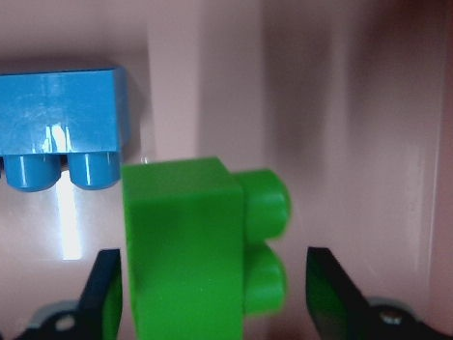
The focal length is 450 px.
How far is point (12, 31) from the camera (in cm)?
23.6
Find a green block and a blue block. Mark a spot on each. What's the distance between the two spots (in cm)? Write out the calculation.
Green block: at (200, 219), depth ≈ 13.3 cm
Blue block: at (28, 120), depth ≈ 20.6 cm
Difference across the image ≈ 8.0 cm
Depth difference = 20.6 - 13.3 = 7.3 cm
Distance = √(difference across the image² + depth difference²) = √(8.0² + 7.3²) = 10.8 cm
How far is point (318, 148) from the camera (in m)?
0.24
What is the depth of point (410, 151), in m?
0.24
